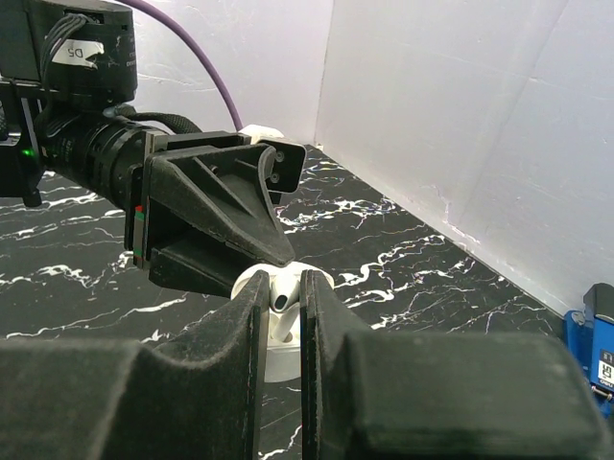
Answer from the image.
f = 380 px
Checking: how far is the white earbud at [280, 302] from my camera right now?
15.1 centimetres.
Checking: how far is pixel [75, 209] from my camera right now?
50.5 centimetres.
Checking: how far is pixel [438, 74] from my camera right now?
57.0 centimetres.
